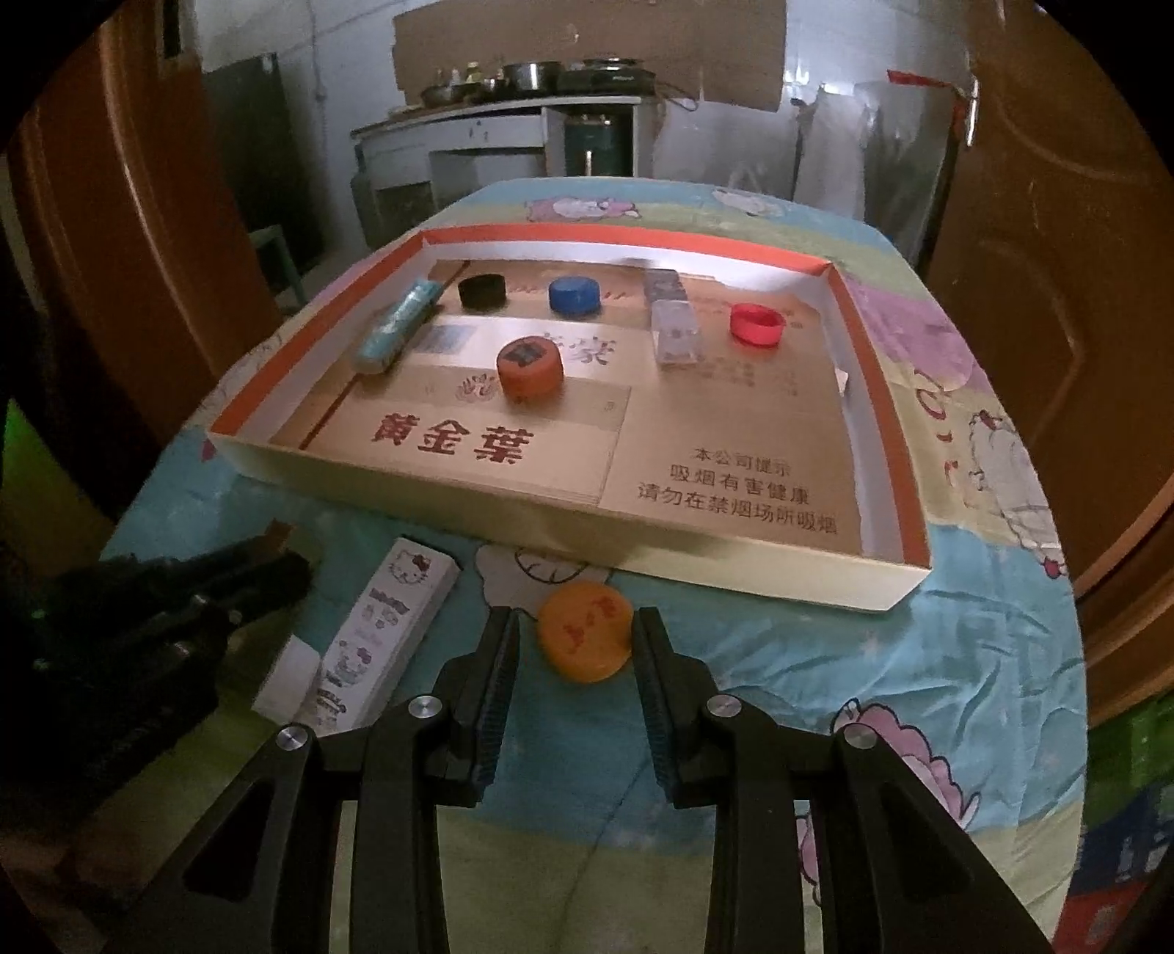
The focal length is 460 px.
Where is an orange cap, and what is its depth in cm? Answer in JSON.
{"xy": [585, 632], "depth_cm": 12.6}
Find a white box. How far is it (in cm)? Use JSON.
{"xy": [382, 632], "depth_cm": 13.0}
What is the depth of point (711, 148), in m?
1.417
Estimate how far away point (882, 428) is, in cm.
15.6
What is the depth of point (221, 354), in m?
0.245
